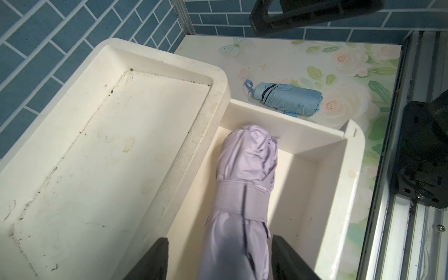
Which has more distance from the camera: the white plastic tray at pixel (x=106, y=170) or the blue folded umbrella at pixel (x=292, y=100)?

the blue folded umbrella

